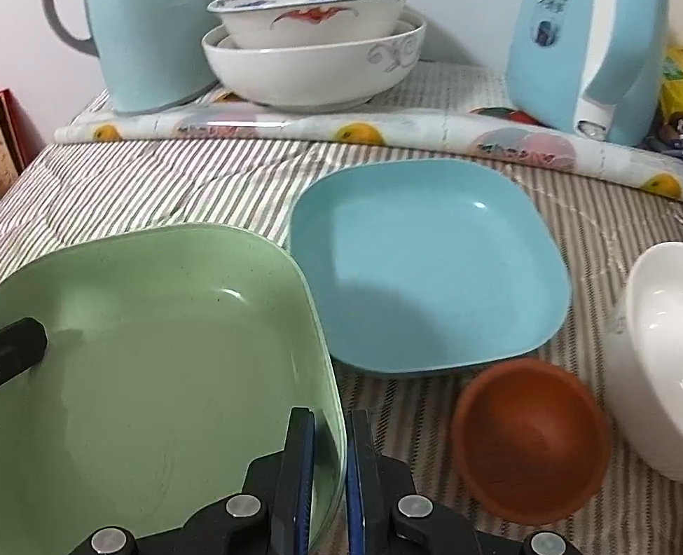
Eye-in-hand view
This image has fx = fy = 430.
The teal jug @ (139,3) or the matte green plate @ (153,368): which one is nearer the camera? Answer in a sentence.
It looks like the matte green plate is nearer.
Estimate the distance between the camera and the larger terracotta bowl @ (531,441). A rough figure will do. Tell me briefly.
Depth: 17 centimetres.
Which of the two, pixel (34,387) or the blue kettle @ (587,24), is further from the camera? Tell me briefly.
The blue kettle @ (587,24).
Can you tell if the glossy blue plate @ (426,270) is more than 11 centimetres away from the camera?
yes
